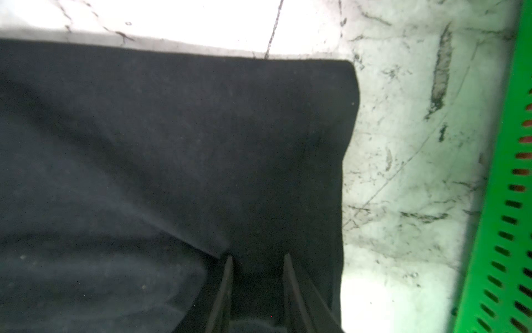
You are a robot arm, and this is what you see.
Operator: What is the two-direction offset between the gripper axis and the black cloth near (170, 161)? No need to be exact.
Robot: Go 0.04 m left and 0.05 m up.
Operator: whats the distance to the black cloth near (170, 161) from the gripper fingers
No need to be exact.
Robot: Around 0.07 m to the black cloth.
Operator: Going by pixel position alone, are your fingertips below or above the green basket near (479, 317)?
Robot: In the image, the fingertips are above the green basket near (479, 317).
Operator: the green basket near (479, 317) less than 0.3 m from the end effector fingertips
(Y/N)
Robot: Y
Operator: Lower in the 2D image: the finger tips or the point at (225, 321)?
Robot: In the 2D image, the point at (225, 321) appears lower than the finger tips.
